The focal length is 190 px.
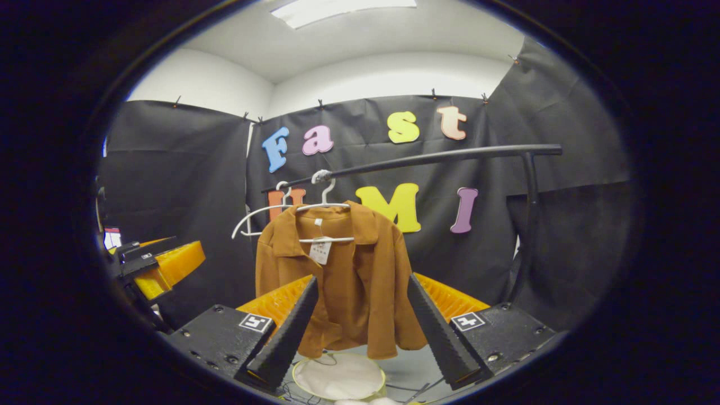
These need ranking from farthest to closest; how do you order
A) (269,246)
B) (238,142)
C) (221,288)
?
(238,142), (221,288), (269,246)

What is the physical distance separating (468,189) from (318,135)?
981 millimetres

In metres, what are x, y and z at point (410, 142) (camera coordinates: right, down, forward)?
(0.289, -0.436, 0.990)

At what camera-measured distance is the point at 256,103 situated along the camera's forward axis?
4.690 feet

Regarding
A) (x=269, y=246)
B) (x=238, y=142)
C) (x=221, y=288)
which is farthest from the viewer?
(x=238, y=142)

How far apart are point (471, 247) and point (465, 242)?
5.3 centimetres

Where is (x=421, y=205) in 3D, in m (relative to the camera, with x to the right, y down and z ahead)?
(0.325, -0.013, 0.945)

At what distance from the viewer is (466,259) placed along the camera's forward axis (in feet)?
2.935

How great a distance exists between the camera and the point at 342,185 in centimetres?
100.2

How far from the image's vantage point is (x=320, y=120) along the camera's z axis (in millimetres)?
1062

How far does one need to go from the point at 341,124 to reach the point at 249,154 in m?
0.707

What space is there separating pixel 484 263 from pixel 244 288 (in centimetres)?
152.9

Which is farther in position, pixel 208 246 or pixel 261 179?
pixel 261 179

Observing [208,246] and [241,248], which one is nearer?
[208,246]

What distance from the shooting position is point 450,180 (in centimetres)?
93.3

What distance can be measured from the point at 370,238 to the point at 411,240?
57.5 centimetres

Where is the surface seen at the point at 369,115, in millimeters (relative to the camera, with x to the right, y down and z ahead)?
(48, -665, 1024)

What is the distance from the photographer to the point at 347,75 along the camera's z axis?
1424 millimetres

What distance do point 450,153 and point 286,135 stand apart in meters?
1.151

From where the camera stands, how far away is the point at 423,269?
3.083ft

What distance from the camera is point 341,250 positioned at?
1.487ft

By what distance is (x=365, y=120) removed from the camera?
1.024 m

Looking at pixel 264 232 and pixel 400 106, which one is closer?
pixel 264 232
